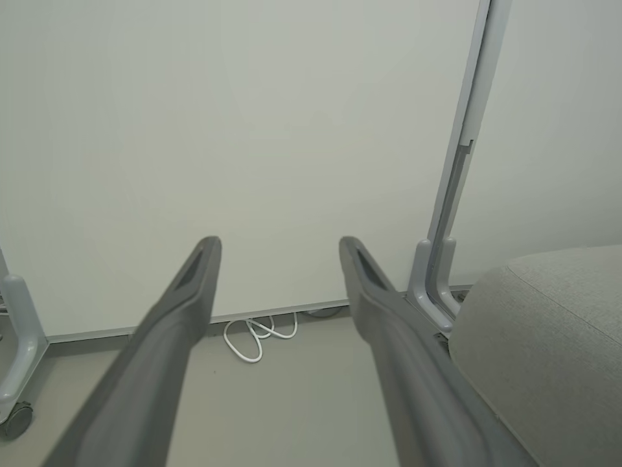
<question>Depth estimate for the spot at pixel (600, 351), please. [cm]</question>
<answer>40.8 centimeters</answer>
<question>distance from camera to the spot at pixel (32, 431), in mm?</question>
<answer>555 millimeters</answer>
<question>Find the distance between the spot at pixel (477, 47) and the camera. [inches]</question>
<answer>26.7 inches</answer>
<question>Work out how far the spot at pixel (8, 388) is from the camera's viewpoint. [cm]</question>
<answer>55.1 centimeters</answer>
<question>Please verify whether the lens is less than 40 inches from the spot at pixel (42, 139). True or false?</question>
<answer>true</answer>
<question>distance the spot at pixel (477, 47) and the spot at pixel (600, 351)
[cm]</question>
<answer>61.4 centimeters</answer>
